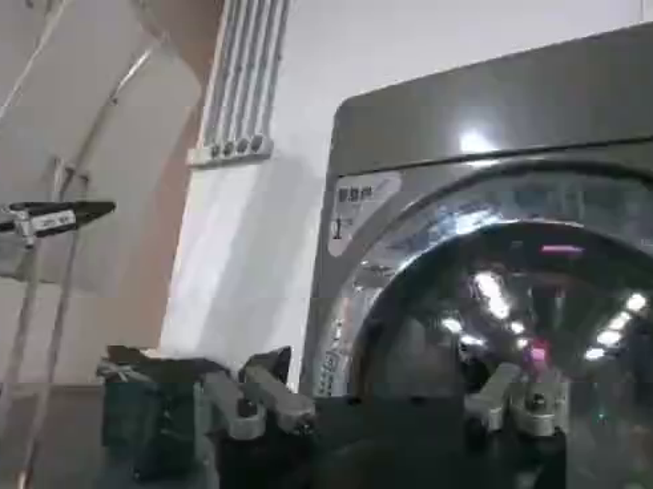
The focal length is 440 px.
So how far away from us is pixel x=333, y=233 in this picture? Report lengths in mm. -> 696 mm
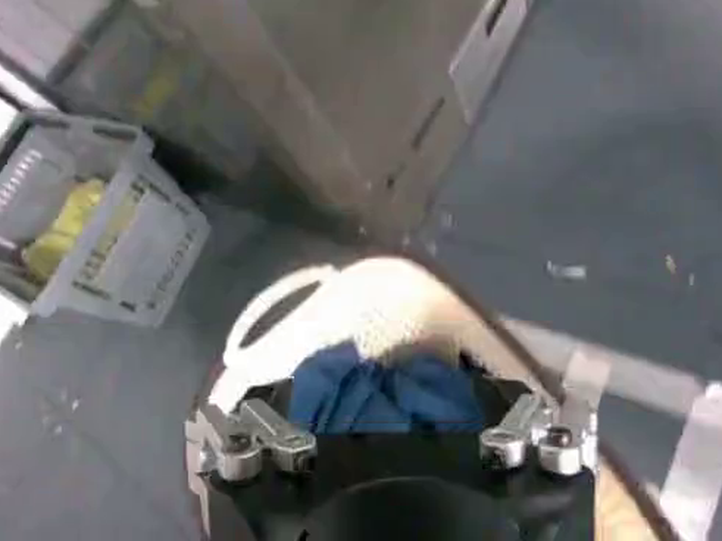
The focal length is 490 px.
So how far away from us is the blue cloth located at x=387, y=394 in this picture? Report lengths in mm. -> 485 mm
